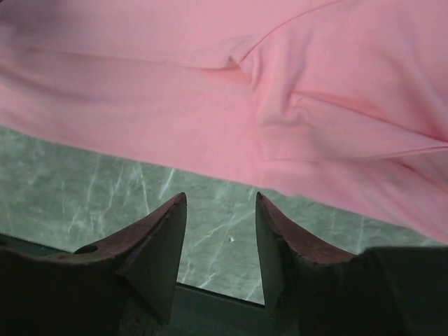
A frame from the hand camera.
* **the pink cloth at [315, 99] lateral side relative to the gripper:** right
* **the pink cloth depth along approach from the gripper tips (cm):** 8.9
